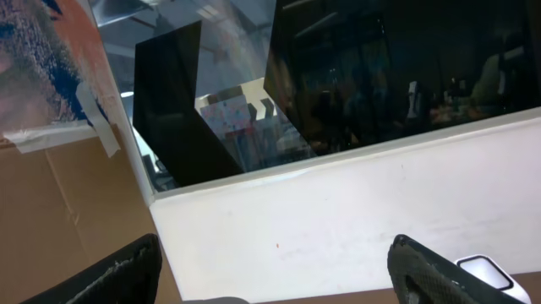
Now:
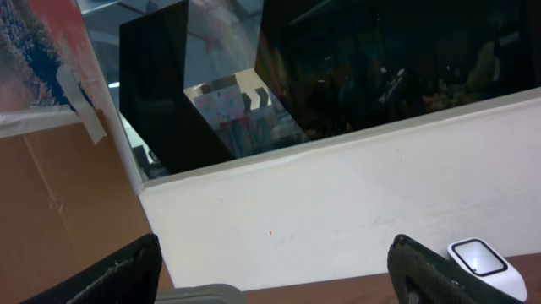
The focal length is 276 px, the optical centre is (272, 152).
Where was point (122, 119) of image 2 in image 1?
[135, 132]
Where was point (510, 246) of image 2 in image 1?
[515, 263]
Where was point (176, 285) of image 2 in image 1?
[183, 298]
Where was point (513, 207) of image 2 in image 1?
[518, 224]
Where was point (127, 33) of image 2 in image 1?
[142, 52]
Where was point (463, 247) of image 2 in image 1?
[469, 264]
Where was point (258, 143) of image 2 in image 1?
[266, 157]
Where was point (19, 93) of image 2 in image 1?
[43, 110]
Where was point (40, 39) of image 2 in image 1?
[63, 58]
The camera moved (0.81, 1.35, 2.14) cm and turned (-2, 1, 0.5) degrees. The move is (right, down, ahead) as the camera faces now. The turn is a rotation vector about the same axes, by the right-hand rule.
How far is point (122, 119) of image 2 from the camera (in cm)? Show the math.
In image 1: (135, 132)
Lens distortion: small
Corrected for the turn = (135, 132) rotated by (2, -1, -0.5) degrees = (128, 123)
Parallax in x = 128 - 122 = 6 px, too small to triangulate
Estimated depth ≈ 80.3 cm
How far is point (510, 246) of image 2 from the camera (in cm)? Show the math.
In image 1: (515, 263)
Lens distortion: small
Corrected for the turn = (515, 263) rotated by (2, -1, -0.5) degrees = (504, 248)
Parallax in x = 504 - 510 = -6 px, too small to triangulate
Estimated depth ≈ 65.8 cm
